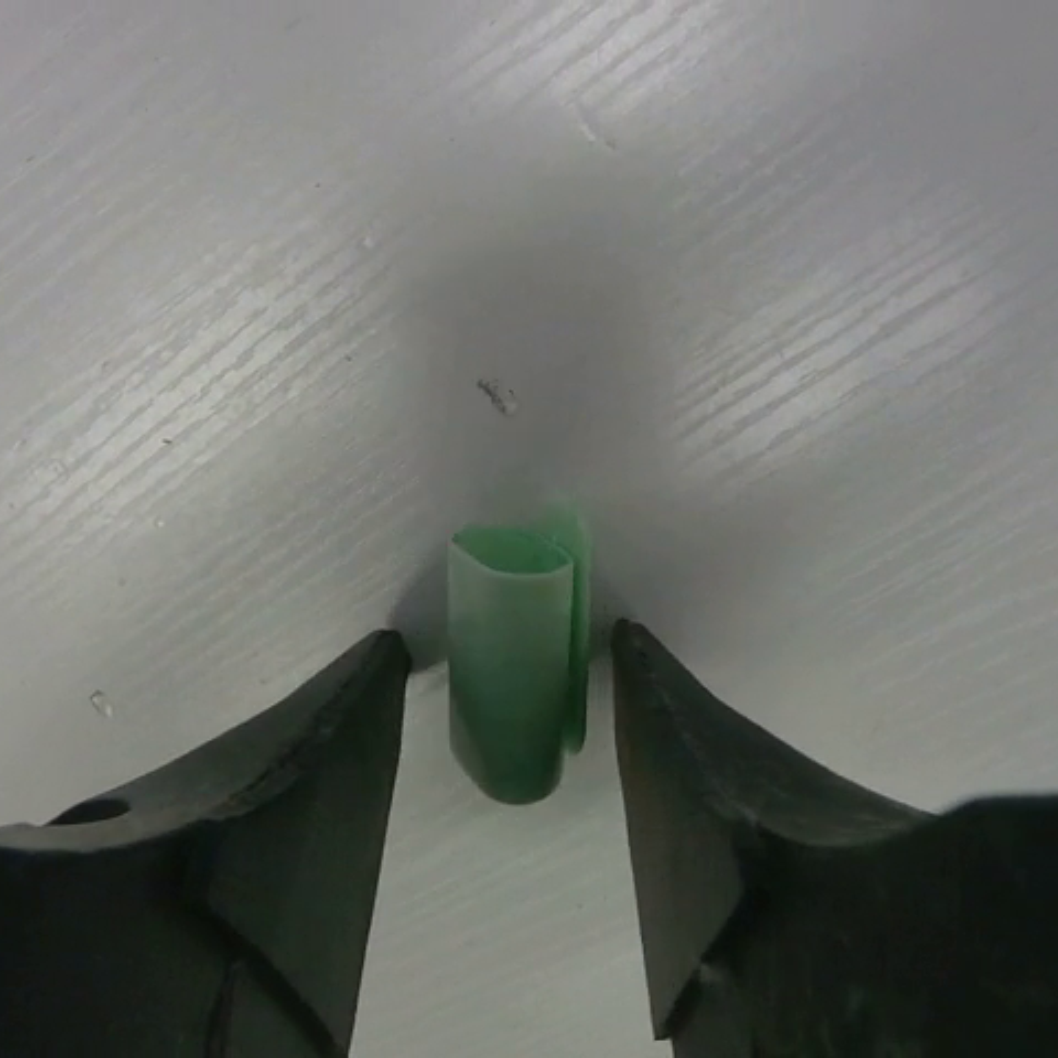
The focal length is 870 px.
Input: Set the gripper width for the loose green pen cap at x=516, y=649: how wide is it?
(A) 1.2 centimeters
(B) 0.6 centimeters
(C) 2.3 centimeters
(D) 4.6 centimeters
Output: (C) 2.3 centimeters
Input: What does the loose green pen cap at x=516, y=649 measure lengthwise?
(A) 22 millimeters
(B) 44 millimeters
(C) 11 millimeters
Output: (B) 44 millimeters
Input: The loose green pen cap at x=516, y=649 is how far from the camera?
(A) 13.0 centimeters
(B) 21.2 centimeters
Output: (A) 13.0 centimeters
